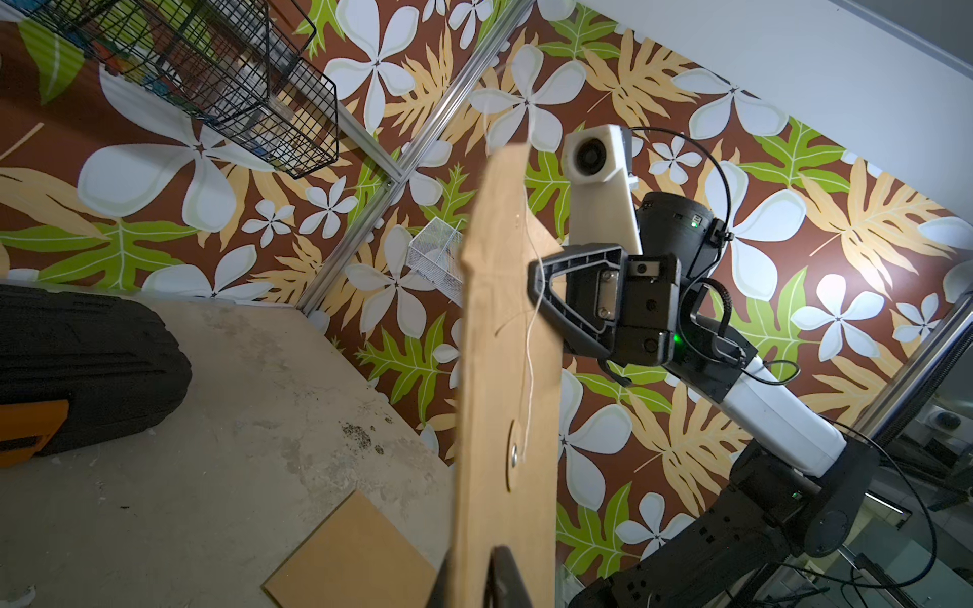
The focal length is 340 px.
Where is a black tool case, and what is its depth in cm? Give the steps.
Pixel: (89, 349)
Endpoints: (95, 295), (95, 443)
Span in pixels = 443 - 295 = 148 px
Physical span ≈ 13.7 cm
Distance = focal length · physical span / span in pixels = 340 · 13.7 / 148 = 31.5 cm
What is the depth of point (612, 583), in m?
0.413
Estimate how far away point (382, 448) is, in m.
0.580
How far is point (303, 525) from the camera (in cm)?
37.6
